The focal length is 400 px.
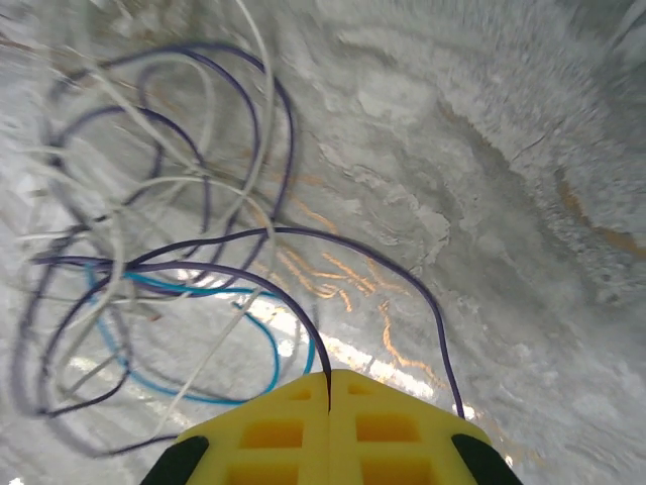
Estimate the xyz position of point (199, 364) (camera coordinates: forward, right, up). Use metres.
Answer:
(0.168, -0.053, -0.052)

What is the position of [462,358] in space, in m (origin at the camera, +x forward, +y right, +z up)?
(0.135, 0.047, -0.039)

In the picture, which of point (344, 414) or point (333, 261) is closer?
point (344, 414)

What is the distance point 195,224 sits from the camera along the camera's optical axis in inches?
6.15

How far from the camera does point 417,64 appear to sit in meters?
0.123

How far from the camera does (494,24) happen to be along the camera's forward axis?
115mm

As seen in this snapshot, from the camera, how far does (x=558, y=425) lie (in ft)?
0.424

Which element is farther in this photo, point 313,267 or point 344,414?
point 313,267

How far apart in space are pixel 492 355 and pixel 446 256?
0.121 feet

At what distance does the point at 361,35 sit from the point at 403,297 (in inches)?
3.45

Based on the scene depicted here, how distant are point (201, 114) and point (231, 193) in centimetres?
3.2

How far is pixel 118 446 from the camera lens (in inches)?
7.49

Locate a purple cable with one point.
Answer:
[312, 327]

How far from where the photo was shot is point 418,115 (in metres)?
0.126

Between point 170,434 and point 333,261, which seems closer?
point 333,261

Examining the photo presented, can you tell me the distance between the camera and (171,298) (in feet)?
0.543

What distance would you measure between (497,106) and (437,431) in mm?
97

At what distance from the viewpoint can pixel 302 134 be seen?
0.138m
